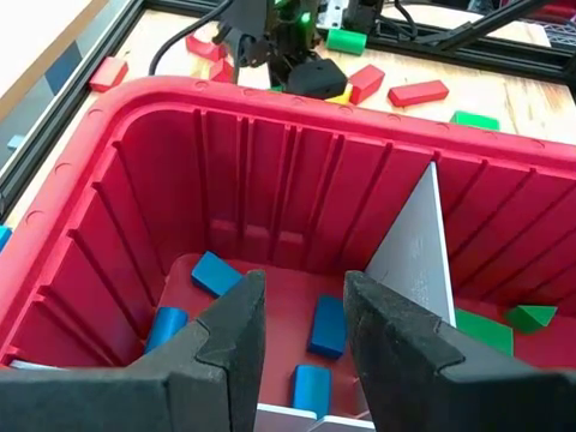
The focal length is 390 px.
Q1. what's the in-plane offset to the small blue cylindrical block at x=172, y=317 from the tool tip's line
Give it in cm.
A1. Left by 9.6 cm, down by 14.1 cm.

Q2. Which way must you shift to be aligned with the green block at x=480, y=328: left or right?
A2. Right.

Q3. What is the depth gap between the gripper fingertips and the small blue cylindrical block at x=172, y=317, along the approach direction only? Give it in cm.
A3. About 19.3 cm.

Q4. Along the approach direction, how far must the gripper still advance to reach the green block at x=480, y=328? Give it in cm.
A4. About 21.1 cm.

